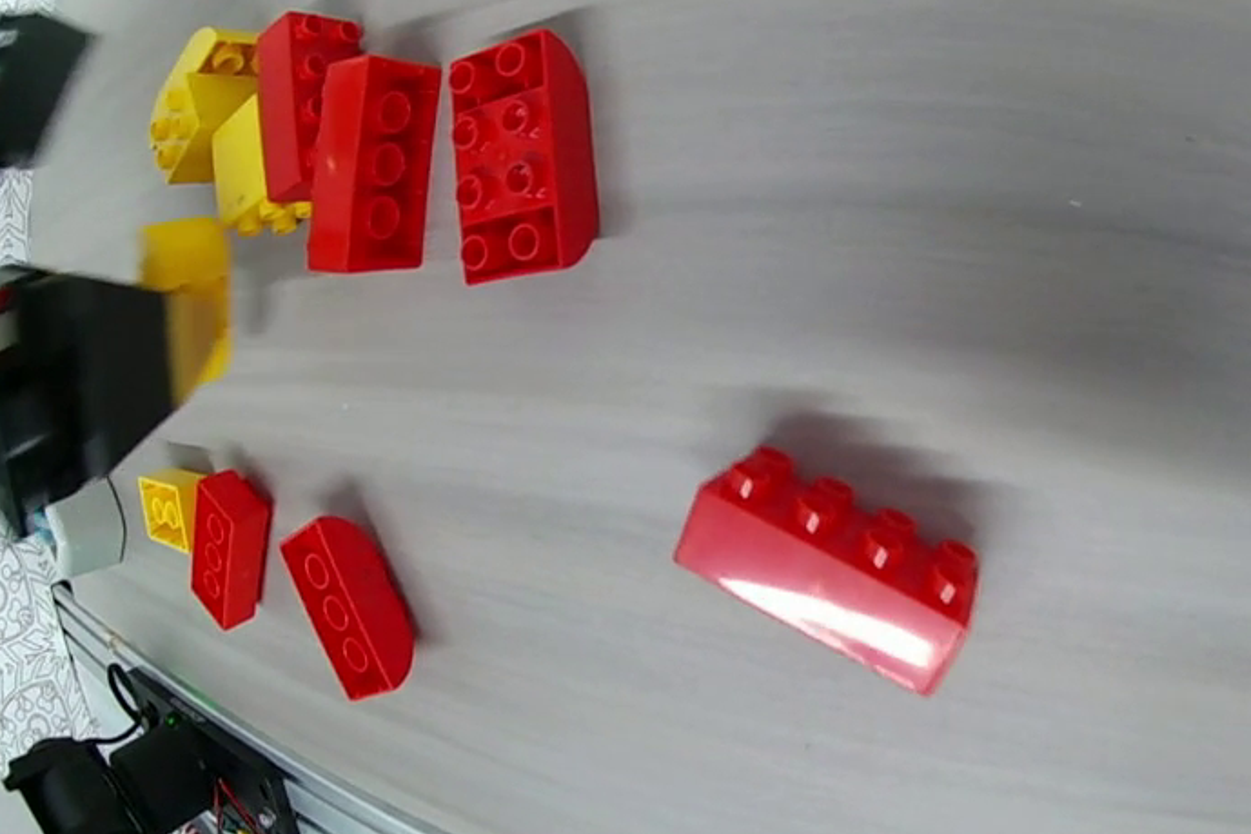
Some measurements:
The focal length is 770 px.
Question: Would a person facing the camera see the yellow lego at 169,491 to the left of the red lego at 847,575?
Options: no | yes
Answer: no

Question: If I tell a helper to swap the yellow lego at 169,491 with the red lego at 847,575, in which direction would they carry the yellow lego at 169,491 across the image, right or left?
Options: left | right
Answer: right

